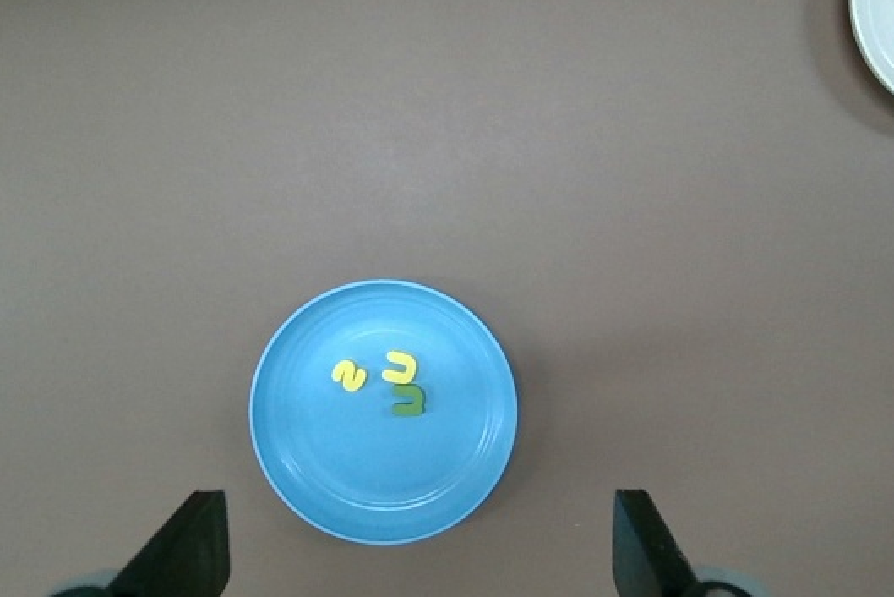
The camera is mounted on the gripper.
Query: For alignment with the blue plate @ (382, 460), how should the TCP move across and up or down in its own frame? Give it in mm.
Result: left by 53 millimetres and down by 123 millimetres
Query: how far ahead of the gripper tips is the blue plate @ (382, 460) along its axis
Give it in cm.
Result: 32.6 centimetres
